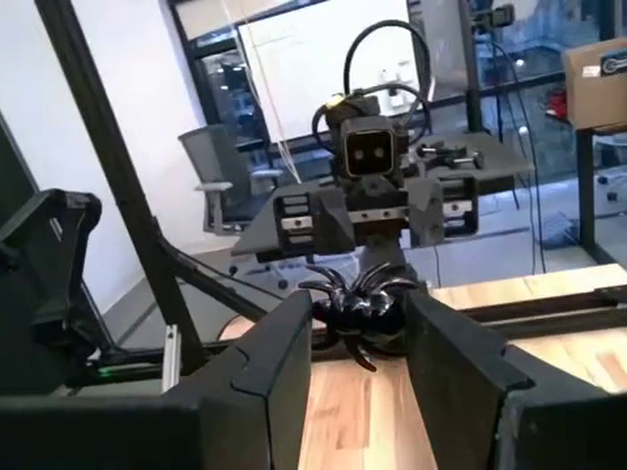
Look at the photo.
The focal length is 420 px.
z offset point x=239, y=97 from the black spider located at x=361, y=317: 3.452m
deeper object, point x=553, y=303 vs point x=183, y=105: point x=183, y=105
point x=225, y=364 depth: 0.067m
